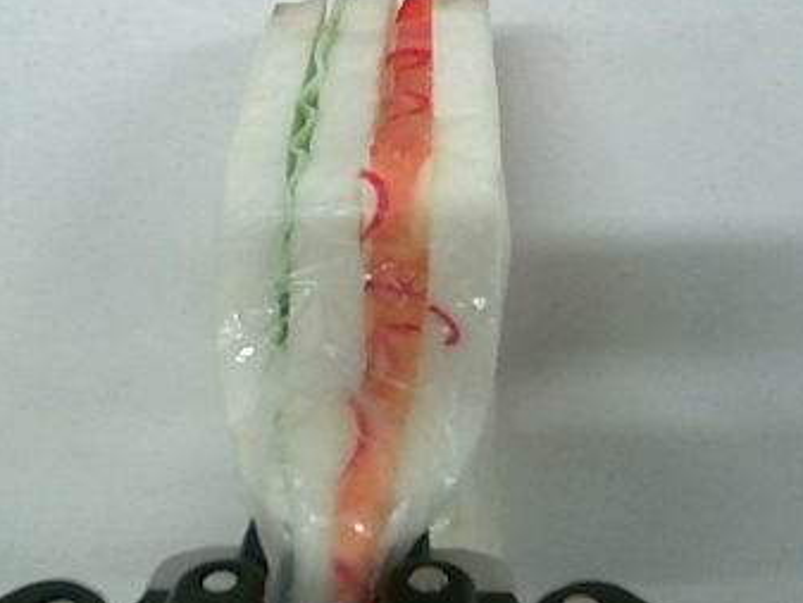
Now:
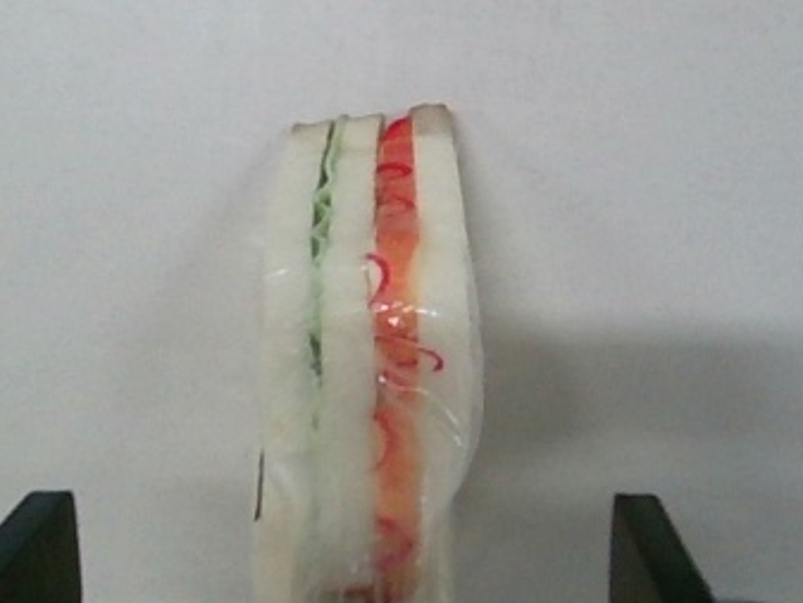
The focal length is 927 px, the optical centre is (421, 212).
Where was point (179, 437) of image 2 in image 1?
[179, 354]
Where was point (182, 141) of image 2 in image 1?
[159, 24]
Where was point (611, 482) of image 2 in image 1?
[654, 379]
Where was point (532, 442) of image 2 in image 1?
[567, 339]
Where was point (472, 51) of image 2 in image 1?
out of view
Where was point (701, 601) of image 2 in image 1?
on the gripper
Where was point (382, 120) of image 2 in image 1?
out of view
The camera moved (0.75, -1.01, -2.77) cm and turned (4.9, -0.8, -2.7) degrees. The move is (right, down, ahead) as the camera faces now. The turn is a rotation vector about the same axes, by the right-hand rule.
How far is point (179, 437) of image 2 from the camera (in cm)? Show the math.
In image 1: (179, 354)
Lens distortion: small
Without the rotation = (179, 354) rotated by (-4.9, 0.8, 2.7) degrees = (181, 424)
Shift in y = 424 − 437 = -13 px
Pixels from centre = 424 − 212 = 212 px
Depth = (focal length × move down − pixels from centre × move ahead) / shift = (927 × (-1.01) − 212 × (-2.77)) / (-13) = (-936.27 − (-587.24)) / (-13) = -349.03 / (-13) = 26.8 cm
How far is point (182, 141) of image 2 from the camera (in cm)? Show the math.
In image 1: (159, 24)
Lens distortion: small
Without the rotation = (159, 24) rotated by (-4.9, 0.8, 2.7) degrees = (184, 94)
Shift in y = 94 − 141 = -47 px
Pixels from centre = 94 − 212 = -118 px
Depth = (focal length × move down − pixels from centre × move ahead) / shift = (927 × (-1.01) − (-118) × (-2.77)) / (-47) = (-936.27 − 326.86) / (-47) = -1263.13 / (-47) = 26.9 cm
